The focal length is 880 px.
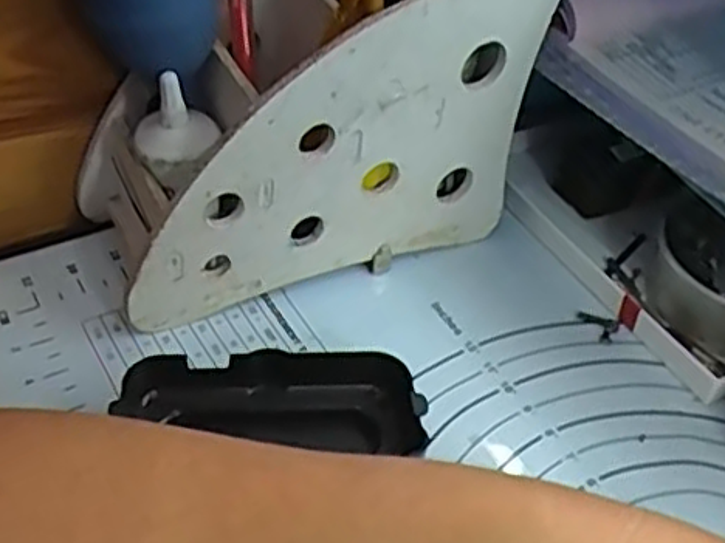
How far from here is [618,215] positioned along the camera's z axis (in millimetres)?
460

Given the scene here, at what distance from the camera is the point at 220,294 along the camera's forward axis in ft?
1.23

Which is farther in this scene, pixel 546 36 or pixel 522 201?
pixel 522 201

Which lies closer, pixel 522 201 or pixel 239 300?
pixel 239 300

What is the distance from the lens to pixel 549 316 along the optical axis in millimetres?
404

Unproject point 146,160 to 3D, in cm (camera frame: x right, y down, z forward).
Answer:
(-8.5, -4.4, 34.7)

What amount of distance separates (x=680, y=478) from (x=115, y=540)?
223mm

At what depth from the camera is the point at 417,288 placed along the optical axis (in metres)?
0.42

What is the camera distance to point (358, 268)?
16.01 inches

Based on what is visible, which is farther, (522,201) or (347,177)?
(522,201)

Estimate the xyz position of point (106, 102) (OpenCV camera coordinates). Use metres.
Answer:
(-0.109, -0.072, 0.371)

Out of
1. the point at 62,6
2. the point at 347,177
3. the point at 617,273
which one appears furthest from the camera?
the point at 617,273

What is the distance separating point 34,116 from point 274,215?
0.360 feet

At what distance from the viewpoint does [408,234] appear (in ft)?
1.34

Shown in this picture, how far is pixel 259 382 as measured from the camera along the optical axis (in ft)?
1.12

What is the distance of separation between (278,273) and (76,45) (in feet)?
0.41

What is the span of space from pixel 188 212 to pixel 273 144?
0.04 m

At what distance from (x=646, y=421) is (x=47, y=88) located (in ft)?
0.92

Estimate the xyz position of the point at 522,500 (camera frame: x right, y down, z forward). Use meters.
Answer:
(0.041, 0.059, 0.228)

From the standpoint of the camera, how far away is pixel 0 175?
0.38 metres

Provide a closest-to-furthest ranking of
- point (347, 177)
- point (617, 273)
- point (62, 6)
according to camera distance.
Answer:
point (62, 6)
point (347, 177)
point (617, 273)

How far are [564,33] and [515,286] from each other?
11.6cm

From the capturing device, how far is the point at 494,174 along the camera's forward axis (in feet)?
1.34
